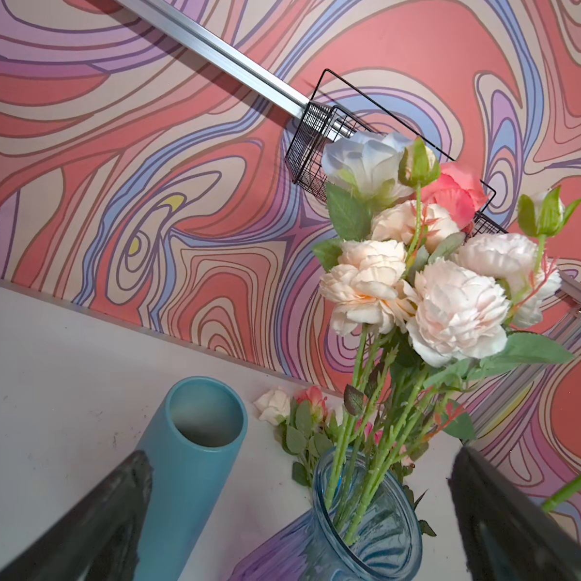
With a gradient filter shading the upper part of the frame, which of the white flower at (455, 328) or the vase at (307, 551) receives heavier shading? the white flower
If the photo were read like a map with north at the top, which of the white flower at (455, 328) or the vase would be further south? the vase
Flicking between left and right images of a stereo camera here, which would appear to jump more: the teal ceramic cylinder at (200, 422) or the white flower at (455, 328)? the white flower
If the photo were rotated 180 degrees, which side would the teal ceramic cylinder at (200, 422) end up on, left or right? right
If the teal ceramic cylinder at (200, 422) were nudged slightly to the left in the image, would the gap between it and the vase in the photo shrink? no
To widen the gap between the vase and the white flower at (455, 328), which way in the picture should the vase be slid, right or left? left
